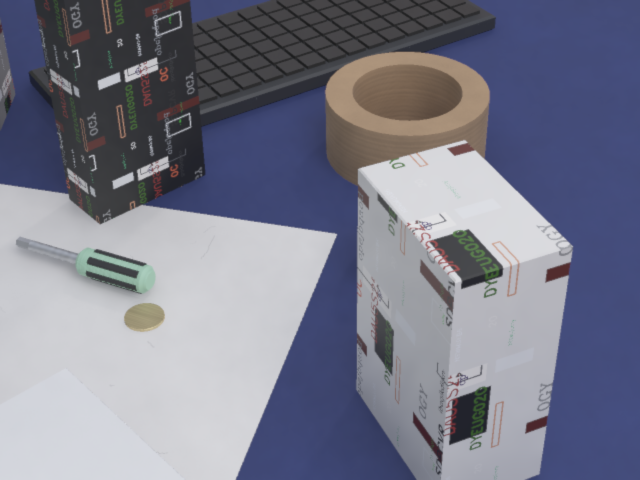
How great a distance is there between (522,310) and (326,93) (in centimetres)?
33.1

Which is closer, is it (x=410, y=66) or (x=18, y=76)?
(x=410, y=66)

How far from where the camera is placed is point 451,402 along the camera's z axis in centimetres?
53.9

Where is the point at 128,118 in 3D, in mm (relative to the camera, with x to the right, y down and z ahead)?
(-122, -77, 750)

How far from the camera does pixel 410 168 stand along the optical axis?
0.561 m

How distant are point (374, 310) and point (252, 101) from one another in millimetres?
331

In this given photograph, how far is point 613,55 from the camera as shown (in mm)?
948

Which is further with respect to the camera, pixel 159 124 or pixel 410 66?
pixel 410 66

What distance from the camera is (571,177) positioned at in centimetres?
81.3

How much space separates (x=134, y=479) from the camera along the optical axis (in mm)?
509

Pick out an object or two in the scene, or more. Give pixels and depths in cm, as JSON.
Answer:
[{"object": "box", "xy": [457, 314], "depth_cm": 50.6}]

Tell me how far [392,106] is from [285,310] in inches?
8.81

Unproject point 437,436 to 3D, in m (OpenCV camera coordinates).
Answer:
(0.056, 0.093, 0.559)

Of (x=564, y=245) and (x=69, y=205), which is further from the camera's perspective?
(x=69, y=205)

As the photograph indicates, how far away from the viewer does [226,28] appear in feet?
3.143

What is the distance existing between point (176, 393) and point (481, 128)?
28.8cm

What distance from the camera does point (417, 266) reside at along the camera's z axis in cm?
52.7

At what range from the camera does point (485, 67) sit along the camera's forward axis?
93.6 cm
